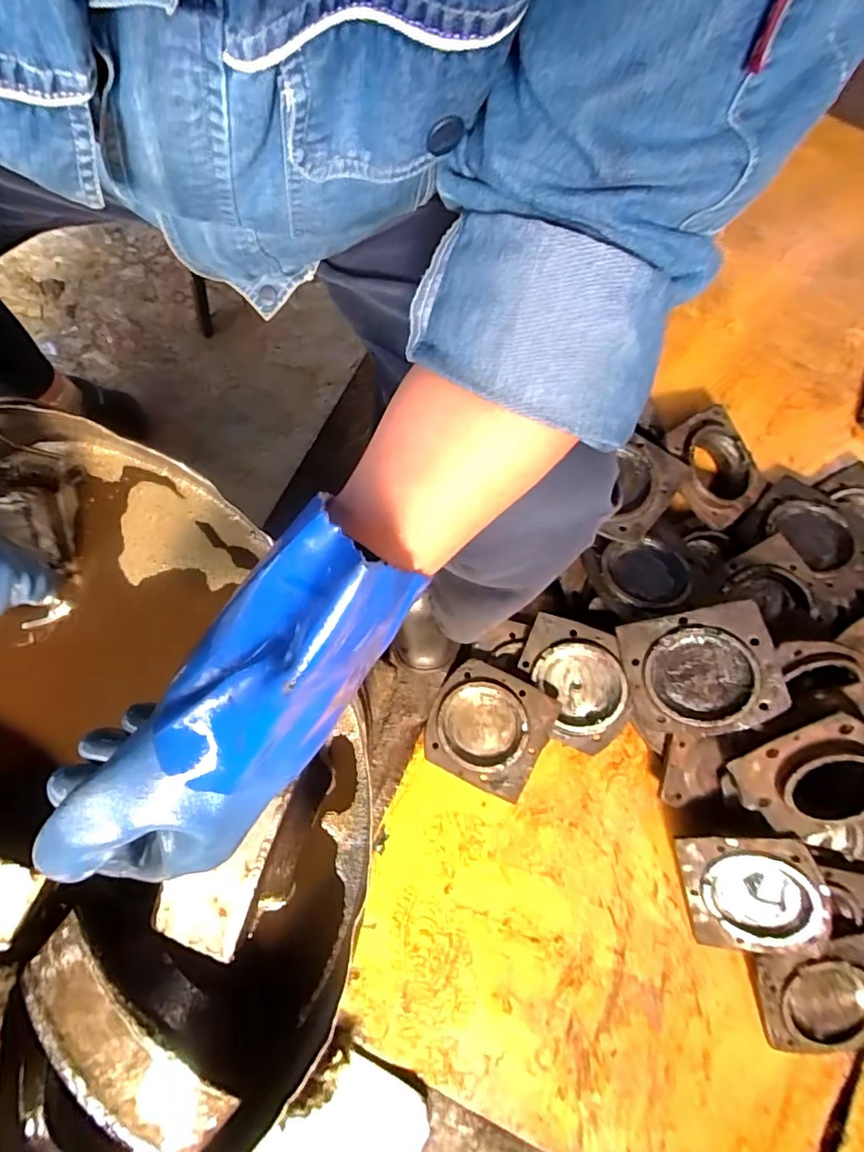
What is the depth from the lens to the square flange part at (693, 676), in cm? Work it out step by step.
Edge pixels: (629, 690), (778, 658)
Physical span across the view ≈ 19.6 cm
Span in the image = √((778 - 629)² + (690 - 658)²) = 152 px
Focal length ≈ 530 px
Depth = focal length · physical span / span in the image = 530 · 19.6 / 152 = 68.3 cm
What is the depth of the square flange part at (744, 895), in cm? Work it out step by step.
Edge pixels: (684, 895), (830, 895)
Physical span across the view ≈ 19.6 cm
Span in the image = 830 - 684 = 146 px
Depth = focal length · physical span / span in the image = 530 · 19.6 / 146 = 71.2 cm
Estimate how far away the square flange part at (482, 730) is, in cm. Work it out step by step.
Edge pixels: (434, 702), (538, 757)
Physical span across the view ≈ 16.2 cm
Span in the image = √((538 - 434)² + (757 - 702)²) = 118 px
Depth = focal length · physical span / span in the image = 530 · 16.2 / 118 = 72.8 cm
